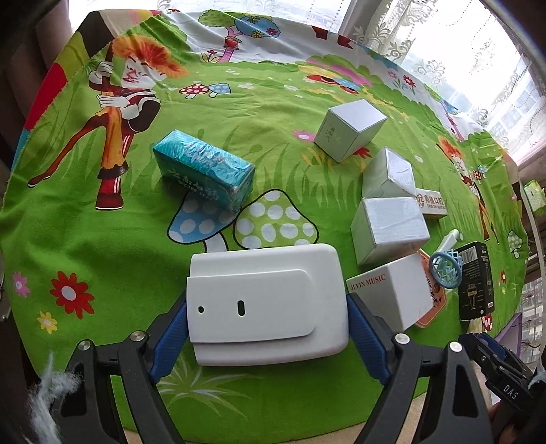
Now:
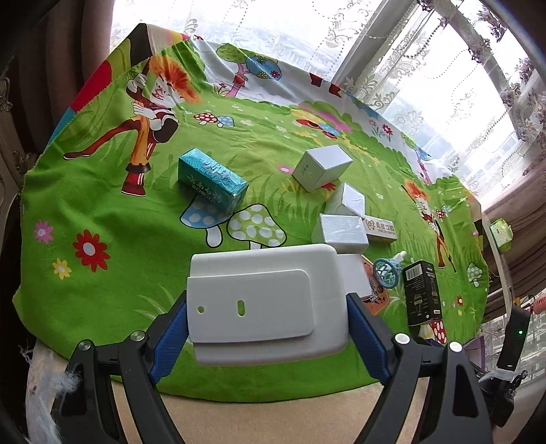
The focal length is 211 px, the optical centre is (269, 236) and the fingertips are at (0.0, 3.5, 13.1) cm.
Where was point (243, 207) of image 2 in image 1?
[253, 197]
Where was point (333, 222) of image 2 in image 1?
[383, 210]
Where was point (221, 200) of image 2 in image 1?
[219, 197]
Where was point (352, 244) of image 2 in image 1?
[411, 240]
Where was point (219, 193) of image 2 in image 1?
[214, 188]
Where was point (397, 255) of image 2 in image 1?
[449, 237]
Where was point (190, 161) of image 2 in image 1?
[168, 150]
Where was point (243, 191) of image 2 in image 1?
[249, 177]
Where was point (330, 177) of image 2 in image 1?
[363, 140]
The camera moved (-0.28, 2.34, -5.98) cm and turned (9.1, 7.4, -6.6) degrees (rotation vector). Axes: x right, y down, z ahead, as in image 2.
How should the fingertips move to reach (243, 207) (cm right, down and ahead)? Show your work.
Match in image 1: (253, 197)
Lens distortion: small
Corrected for the turn = (253, 197) rotated by (-9.1, -7.4, 6.6) degrees = (228, 227)
Disparity in y = 227 - 207 = 20 px
Pixels from centre = 227 - 236 = -9 px
Depth = (focal length * move down - pixels from centre * move ahead) / disparity = (211 * 2.34 - (-9) * (-5.98)) / 20 = (493.74 - 53.82) / 20 = 439.92 / 20 = 22.0 cm
Right of the camera = (x - centre x) * depth / focal length = (243 - 269) * 22.0 / 211 = -2.7 cm
Down from the camera = (y - centre y) * depth / focal length = (207 - 236) * 22.0 / 211 = -3.0 cm
Offset = (right, down, depth) - fingertips = (-2.7, -3.0, 22.0) - (0.0, 3.5, 13.1) = (-2.7, -6.5, 8.9) cm
Between the fingers? no
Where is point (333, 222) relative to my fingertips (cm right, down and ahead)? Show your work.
Match in image 1: (383, 210)
Lens distortion: noticeable, but triangulation still works here
Corrected for the turn = (383, 210) rotated by (-9.1, -7.4, 6.6) degrees = (350, 255)
Disparity in y = 255 - 222 = 33 px
Pixels from centre = 255 - 236 = 19 px
Depth = (focal length * move down - pixels from centre * move ahead) / disparity = (211 * 2.34 - 19 * (-5.98)) / 33 = (493.74 - (-113.62)) / 33 = 607.36 / 33 = 18.4 cm
Right of the camera ~ 5.8 cm
Down from the camera ~ -1.2 cm
Offset = (right, down, depth) - fingertips = (5.8, -1.2, 18.4) - (0.0, 3.5, 13.1) = (5.8, -4.7, 5.3) cm
Between the fingers? no
